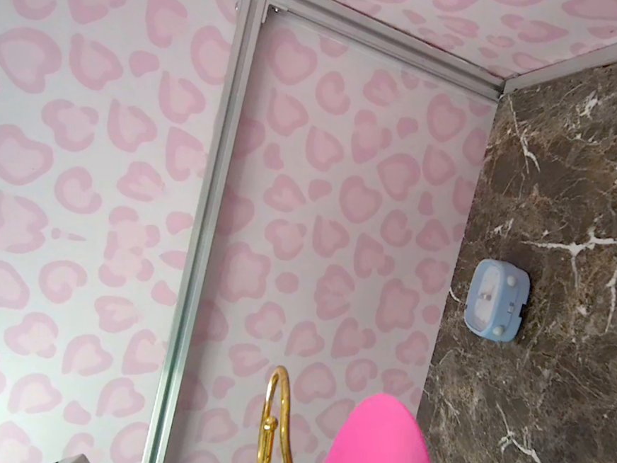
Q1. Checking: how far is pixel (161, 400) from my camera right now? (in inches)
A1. Pixel (161, 400) sits about 28.6 inches away.

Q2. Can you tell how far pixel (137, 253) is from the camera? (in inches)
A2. I'd say 29.1 inches.

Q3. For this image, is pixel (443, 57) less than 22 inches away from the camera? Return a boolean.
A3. false

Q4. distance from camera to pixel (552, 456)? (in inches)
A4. Its depth is about 17.7 inches.

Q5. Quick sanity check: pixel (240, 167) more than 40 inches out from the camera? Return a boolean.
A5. false

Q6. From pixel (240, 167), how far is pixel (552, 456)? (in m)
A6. Close to 0.555 meters.

